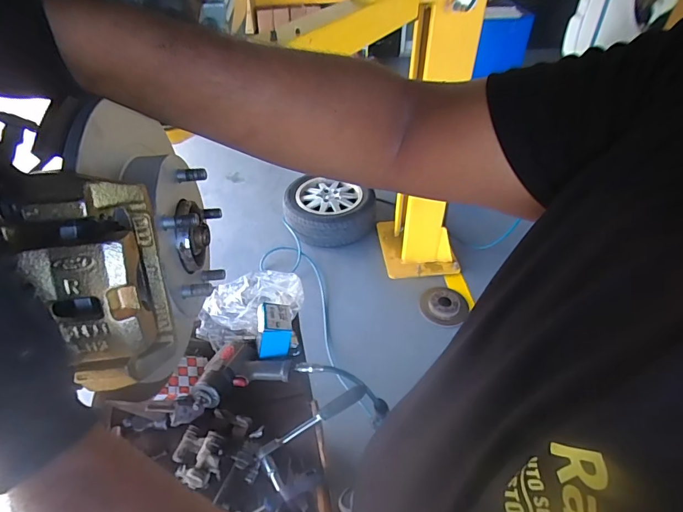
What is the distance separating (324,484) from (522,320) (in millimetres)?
618

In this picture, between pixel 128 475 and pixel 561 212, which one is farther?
pixel 561 212

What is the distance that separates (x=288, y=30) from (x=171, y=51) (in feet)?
2.91

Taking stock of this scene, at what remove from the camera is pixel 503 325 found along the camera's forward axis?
0.27 meters

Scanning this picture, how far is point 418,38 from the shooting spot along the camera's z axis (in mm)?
1626

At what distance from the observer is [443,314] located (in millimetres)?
2054

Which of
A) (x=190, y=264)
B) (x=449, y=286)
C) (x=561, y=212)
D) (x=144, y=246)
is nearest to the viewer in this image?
(x=561, y=212)

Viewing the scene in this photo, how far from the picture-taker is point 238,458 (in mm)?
775

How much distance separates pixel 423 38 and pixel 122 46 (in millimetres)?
1675

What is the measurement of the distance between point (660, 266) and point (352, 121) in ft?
0.69

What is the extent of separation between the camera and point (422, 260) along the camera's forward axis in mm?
2307

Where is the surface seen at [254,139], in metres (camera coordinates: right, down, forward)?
(-0.065, -0.087, 0.304)

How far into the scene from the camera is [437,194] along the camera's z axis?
35.3cm

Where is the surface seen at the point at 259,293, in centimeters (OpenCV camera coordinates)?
(-19.9, 9.2, 98.7)

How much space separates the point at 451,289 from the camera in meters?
2.23

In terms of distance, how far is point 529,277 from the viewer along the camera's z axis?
0.27m

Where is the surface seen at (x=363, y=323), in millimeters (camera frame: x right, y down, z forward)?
(115, 347, 2088)

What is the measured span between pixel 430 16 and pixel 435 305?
4.216ft

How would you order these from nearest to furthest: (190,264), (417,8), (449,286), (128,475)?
(128,475) → (190,264) → (417,8) → (449,286)

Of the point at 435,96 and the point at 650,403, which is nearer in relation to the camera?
the point at 650,403

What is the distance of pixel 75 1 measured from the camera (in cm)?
23.2

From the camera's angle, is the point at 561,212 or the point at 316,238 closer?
the point at 561,212

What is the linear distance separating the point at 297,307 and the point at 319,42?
66.4 cm
